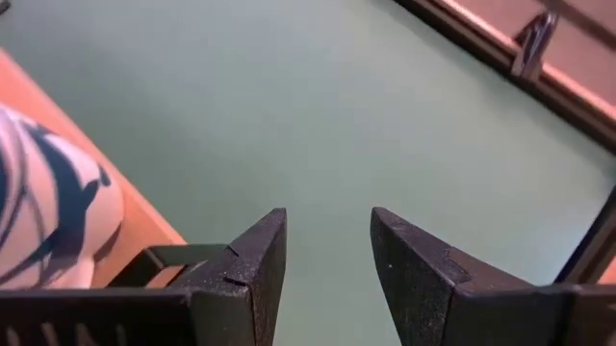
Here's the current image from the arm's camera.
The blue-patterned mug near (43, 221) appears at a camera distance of 4.1 in.
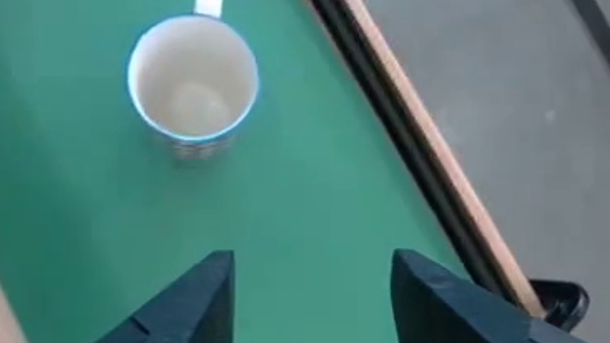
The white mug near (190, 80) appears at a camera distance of 16.9 in.
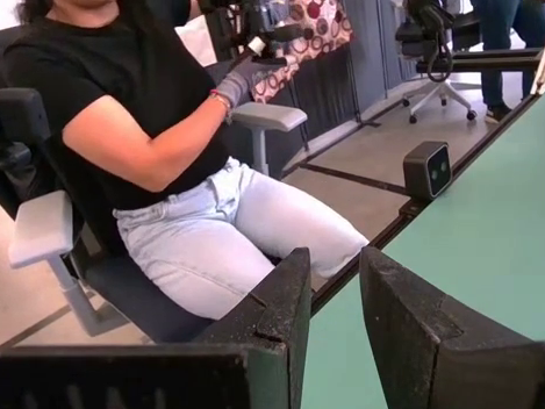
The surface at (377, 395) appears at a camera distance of 8.6 in.
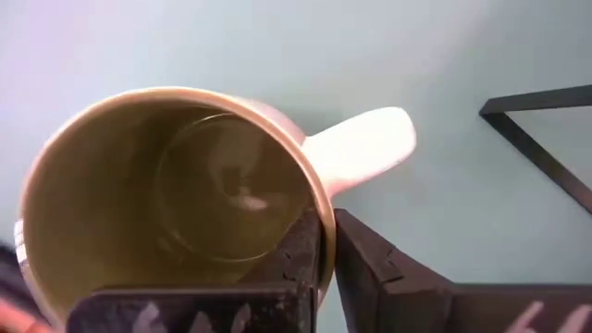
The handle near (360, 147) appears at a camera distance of 4.6 in.
